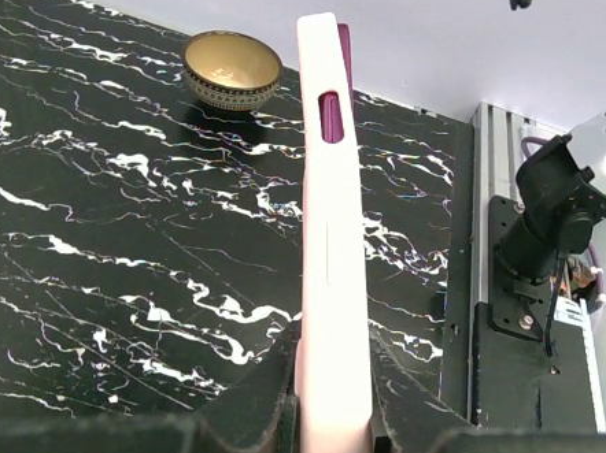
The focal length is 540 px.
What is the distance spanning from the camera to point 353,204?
4.39 inches

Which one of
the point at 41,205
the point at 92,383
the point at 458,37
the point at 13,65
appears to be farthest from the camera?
the point at 458,37

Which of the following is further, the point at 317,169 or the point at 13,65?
the point at 13,65

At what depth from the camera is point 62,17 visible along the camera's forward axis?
2.348ft

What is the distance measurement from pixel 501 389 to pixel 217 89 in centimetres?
42.0

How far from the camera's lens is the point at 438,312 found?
517 mm

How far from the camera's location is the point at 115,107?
62.2 centimetres

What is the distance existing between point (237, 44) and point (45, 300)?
0.37 meters

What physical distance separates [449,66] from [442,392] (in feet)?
1.63

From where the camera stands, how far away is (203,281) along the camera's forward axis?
48.9 centimetres

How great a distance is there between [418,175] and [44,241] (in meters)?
0.41

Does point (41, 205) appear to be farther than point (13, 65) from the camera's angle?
No

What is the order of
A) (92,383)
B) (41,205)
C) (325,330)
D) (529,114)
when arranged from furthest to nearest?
(529,114)
(41,205)
(92,383)
(325,330)

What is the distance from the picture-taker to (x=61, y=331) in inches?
16.96

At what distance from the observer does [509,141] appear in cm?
74.8

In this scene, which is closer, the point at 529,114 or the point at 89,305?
the point at 89,305

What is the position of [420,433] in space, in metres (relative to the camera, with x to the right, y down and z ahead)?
(0.017, 0.029, 0.073)

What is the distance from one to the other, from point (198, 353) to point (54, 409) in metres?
0.11

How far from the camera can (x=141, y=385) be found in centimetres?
41.3

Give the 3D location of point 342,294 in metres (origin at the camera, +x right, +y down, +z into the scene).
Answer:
(0.007, 0.012, 0.096)

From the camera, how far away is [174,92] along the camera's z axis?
66.1 centimetres

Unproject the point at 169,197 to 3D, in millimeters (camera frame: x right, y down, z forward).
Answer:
(-132, -28, 547)

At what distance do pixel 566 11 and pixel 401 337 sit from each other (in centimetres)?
50.2
